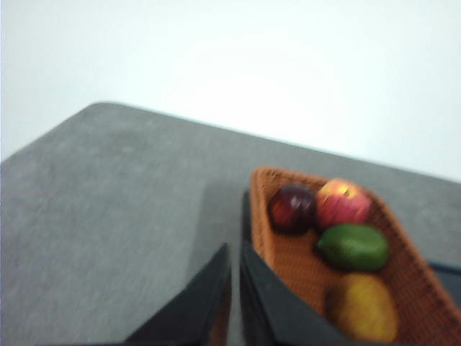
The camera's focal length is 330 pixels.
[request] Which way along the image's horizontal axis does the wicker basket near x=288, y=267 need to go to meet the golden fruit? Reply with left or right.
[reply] right
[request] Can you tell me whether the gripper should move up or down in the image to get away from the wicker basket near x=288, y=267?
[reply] up
